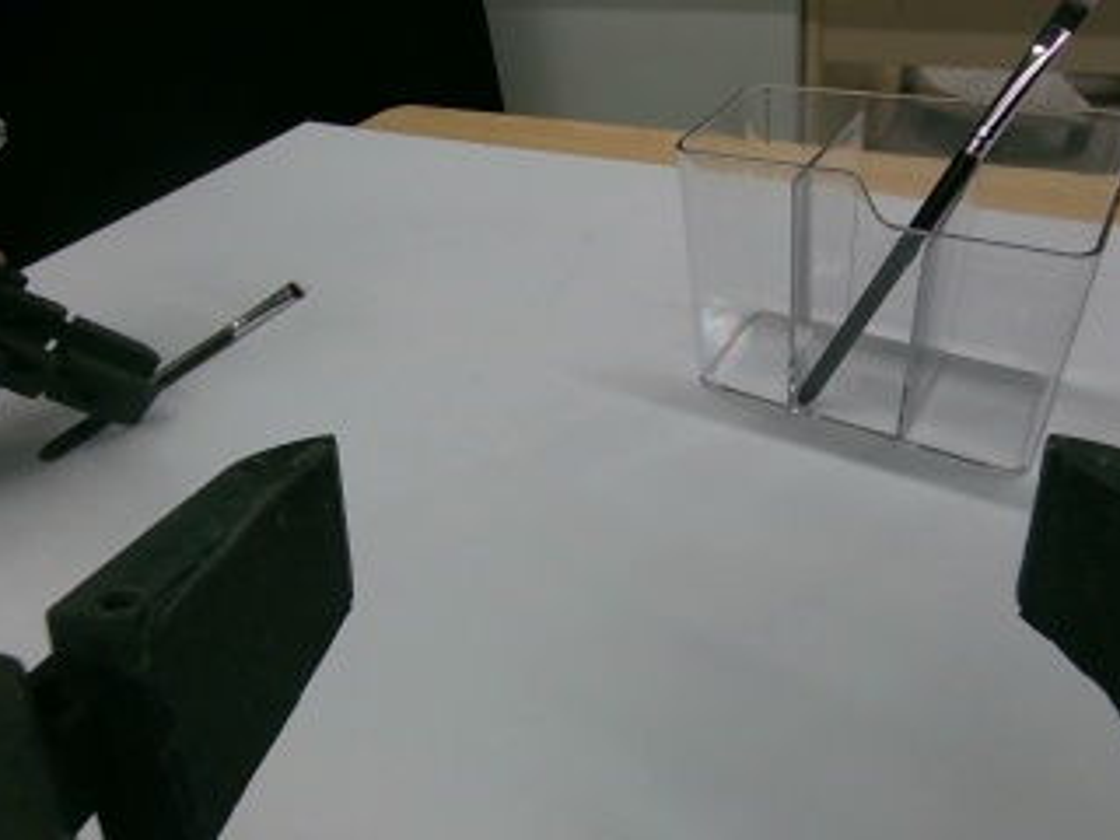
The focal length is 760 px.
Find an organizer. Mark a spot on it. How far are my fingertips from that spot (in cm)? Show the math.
Where the fingertips would meet: pixel (674, 477), depth ~ 11.2 cm
Organizer: pixel (995, 302), depth ~ 21.8 cm
Forward = object depth - fingertip depth = 21.8 - 11.2 = 10.6 cm
Right of the fingertips ~ 10.1 cm
Down from the fingertips ~ -4.3 cm
Straight-line distance = sqrt(forward**2 + right**2 + down**2) = sqrt(10.6**2 + 10.1**2 + (-4.3)**2) = 15.3 cm
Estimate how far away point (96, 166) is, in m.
1.219
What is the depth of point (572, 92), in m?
1.702
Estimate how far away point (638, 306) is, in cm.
36.5
